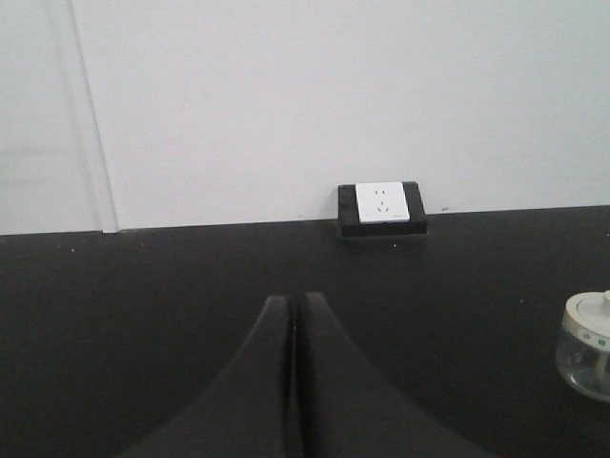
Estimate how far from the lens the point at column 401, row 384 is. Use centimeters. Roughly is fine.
48 cm
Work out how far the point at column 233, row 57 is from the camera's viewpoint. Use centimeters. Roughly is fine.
78 cm
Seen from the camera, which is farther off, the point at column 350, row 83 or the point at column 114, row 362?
the point at column 350, row 83
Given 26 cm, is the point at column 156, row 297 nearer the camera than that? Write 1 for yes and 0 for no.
0
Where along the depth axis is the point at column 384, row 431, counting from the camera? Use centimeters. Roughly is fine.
6 cm
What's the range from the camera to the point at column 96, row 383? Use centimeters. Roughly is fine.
50 cm
